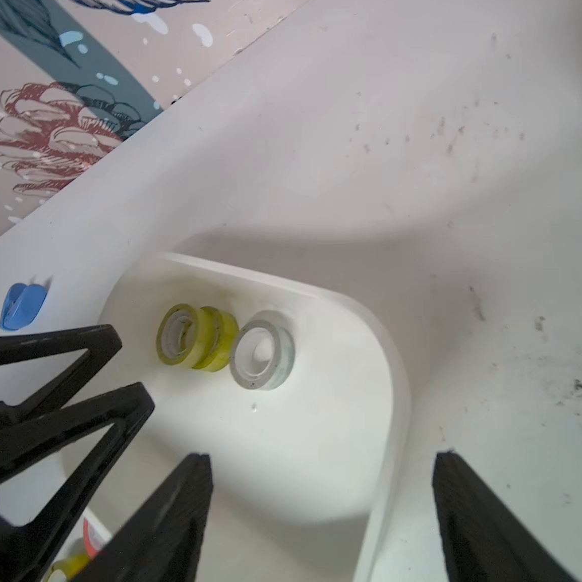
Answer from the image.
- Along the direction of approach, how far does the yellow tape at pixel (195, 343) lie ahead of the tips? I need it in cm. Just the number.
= 14.3
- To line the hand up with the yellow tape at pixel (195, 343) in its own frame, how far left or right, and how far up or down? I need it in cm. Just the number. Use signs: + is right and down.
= (-9.4, 6.8)
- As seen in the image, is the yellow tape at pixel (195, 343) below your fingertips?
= no
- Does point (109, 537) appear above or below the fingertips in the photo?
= below
